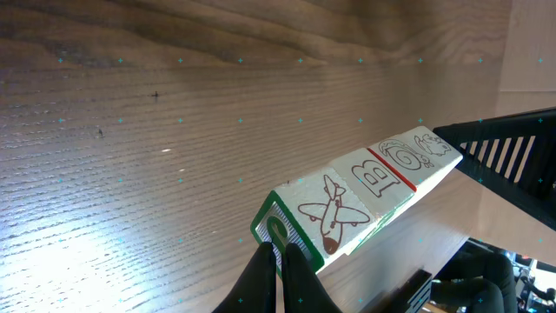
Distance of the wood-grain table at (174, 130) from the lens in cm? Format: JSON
{"value_cm": 19}

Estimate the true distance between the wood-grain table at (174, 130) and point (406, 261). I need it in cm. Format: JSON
{"value_cm": 48}

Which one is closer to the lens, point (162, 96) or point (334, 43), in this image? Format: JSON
{"value": "point (162, 96)"}

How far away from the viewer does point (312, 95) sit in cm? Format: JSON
{"value_cm": 27}

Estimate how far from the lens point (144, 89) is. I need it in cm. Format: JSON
{"value_cm": 17}

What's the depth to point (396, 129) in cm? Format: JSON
{"value_cm": 39}

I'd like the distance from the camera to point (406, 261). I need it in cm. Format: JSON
{"value_cm": 50}

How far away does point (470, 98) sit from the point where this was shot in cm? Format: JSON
{"value_cm": 57}

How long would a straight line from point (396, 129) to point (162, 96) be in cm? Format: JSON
{"value_cm": 31}

